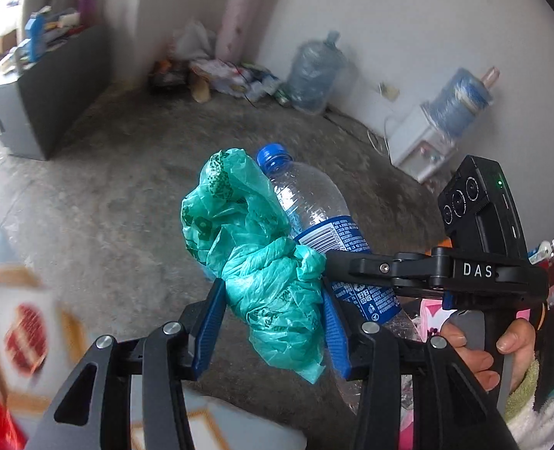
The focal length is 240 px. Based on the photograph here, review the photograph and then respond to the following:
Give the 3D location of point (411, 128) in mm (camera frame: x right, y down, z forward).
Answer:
(791, -564, 1138)

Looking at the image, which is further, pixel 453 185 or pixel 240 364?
pixel 240 364

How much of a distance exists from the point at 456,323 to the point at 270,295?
14.6 centimetres

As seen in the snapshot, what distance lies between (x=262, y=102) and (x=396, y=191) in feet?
2.798

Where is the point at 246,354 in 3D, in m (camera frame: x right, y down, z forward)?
(-0.082, 0.349, 0.566)

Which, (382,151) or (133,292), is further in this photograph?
(382,151)

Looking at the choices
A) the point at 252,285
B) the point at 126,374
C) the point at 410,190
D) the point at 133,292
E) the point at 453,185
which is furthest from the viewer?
the point at 410,190

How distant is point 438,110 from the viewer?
973 millimetres

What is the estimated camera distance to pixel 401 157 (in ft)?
3.989

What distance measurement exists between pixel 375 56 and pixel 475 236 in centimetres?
137.2

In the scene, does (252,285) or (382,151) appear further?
(382,151)

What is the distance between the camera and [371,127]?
138.8 centimetres

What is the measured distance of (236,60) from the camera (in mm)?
1147

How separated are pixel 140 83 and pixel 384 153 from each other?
1465mm

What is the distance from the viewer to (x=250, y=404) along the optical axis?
1.632ft

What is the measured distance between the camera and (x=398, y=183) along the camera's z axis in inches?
46.72

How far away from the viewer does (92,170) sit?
647 millimetres

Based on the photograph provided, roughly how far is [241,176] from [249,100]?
1155 mm

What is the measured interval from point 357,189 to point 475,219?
93.3cm

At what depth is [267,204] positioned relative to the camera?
0.118m

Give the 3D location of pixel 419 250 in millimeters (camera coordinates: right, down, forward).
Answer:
(686, 123, 988)

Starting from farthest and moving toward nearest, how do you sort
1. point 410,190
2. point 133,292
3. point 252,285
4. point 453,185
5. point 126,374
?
point 410,190 → point 133,292 → point 453,185 → point 252,285 → point 126,374

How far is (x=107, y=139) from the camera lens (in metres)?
0.725
